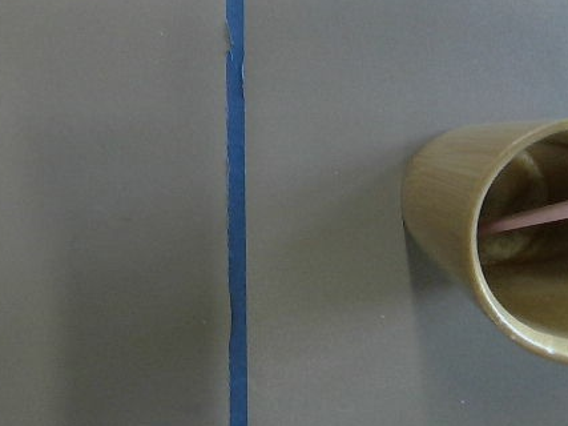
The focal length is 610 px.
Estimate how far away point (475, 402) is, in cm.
33.8
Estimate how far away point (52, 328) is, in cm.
35.2
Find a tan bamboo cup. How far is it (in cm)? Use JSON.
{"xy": [435, 201], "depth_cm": 25.8}
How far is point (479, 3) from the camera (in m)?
0.34
